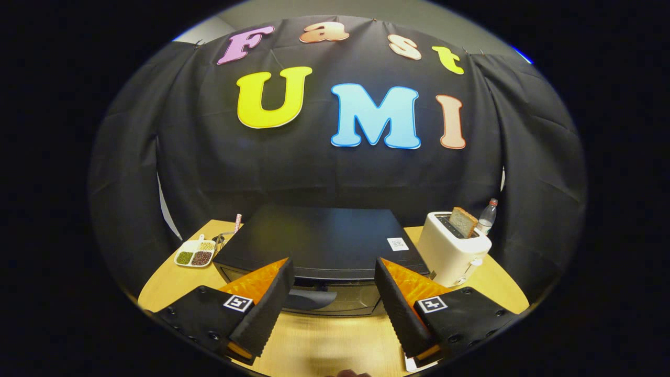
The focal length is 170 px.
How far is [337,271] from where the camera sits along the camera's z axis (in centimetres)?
19.5

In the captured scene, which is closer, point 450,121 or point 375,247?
point 375,247

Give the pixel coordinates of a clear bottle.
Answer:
(487, 215)

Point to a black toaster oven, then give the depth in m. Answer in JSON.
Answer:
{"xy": [319, 243], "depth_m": 0.256}

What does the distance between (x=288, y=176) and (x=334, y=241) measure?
0.414 m

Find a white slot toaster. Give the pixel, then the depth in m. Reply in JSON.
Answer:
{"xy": [452, 254], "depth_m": 0.285}

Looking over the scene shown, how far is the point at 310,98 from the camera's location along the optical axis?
520 mm

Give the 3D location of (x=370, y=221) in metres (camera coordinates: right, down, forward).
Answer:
(0.062, 0.071, 0.335)

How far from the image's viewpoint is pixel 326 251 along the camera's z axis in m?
0.237

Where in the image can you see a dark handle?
[309,298]

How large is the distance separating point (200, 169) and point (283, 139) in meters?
0.430

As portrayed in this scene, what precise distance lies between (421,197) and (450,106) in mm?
522

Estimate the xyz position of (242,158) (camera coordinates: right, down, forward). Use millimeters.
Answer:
(-376, -147, 563)

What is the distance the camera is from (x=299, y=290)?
181 mm

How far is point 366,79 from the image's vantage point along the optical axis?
19.95 inches

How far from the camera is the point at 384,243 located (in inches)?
10.19

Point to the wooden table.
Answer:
(324,340)

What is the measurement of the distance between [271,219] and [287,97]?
1.650 feet

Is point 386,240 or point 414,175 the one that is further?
point 414,175

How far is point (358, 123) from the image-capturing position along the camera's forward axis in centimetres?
56.4

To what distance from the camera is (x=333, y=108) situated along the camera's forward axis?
1.768 feet
